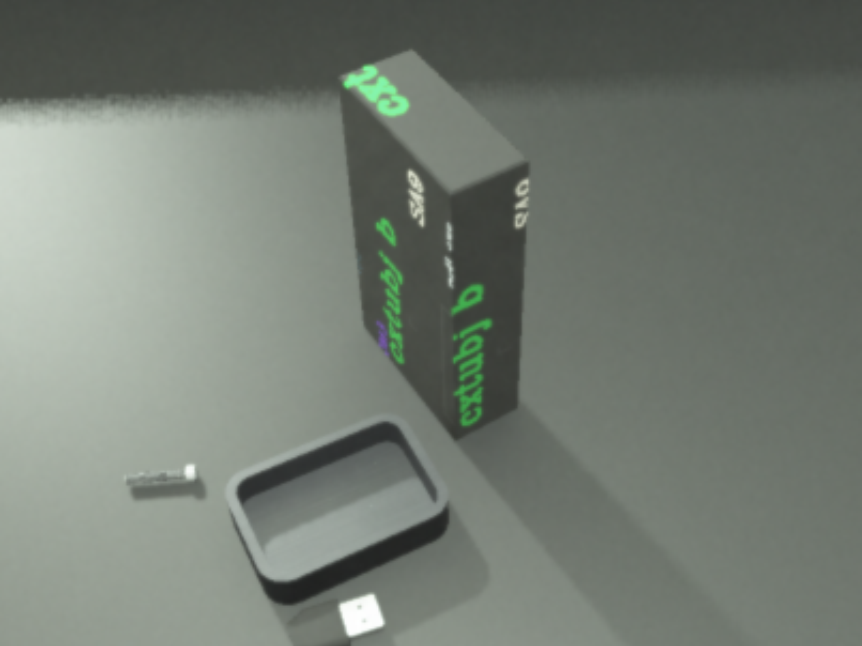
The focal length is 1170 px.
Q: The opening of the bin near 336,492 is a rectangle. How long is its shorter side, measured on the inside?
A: approx. 42 mm
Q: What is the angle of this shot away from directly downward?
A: approx. 42 degrees
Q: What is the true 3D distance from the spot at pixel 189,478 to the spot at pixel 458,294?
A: approx. 126 mm
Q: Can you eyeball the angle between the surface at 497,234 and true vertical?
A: approx. 0 degrees
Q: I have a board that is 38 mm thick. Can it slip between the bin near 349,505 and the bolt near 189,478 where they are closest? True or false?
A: false
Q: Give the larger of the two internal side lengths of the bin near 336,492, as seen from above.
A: approx. 63 mm
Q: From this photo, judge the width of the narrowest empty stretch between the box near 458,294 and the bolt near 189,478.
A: approx. 87 mm
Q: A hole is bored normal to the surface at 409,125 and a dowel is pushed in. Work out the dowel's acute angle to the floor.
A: approx. 90 degrees
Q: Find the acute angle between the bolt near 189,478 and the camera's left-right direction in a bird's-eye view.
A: approx. 4 degrees
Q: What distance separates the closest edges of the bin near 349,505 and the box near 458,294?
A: approx. 16 mm
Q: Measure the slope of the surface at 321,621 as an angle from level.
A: approx. 0 degrees
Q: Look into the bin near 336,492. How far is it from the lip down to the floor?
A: approx. 13 mm
